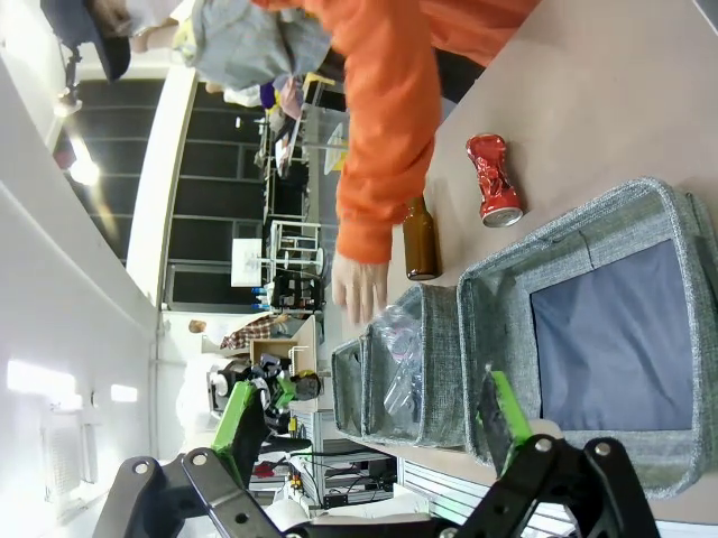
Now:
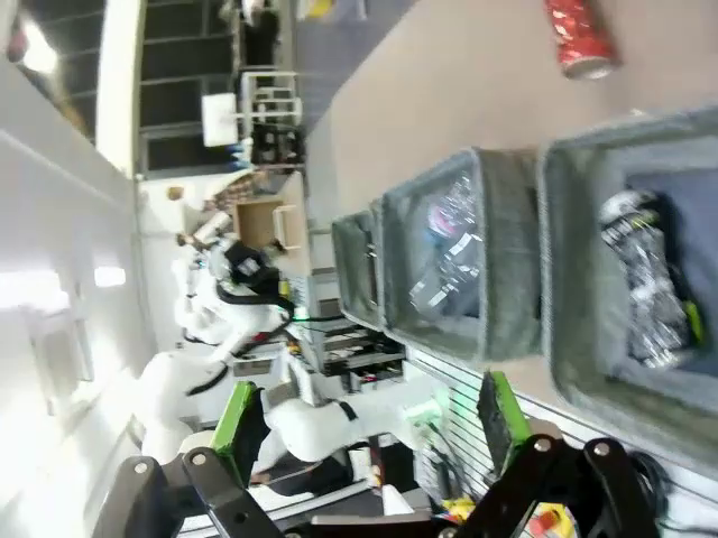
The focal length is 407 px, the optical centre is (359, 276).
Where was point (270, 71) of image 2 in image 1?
[297, 221]
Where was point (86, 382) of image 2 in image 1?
[87, 483]
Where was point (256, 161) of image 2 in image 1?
[276, 305]
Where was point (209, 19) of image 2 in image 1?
[243, 164]
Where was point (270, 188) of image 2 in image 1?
[288, 331]
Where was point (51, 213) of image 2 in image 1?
[77, 319]
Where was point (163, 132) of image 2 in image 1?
[191, 267]
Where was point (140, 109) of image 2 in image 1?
[171, 241]
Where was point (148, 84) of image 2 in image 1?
[181, 218]
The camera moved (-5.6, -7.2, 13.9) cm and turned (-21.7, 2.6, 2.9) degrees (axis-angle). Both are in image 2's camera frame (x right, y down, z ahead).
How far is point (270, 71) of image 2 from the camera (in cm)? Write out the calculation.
Match in image 1: (297, 221)
Lens distortion: too large to triangulate
Depth by eye ≈ 414.1 cm
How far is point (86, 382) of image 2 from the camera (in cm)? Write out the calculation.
Match in image 1: (87, 483)
Lens distortion: too large to triangulate
Depth by eye ≈ 265.6 cm
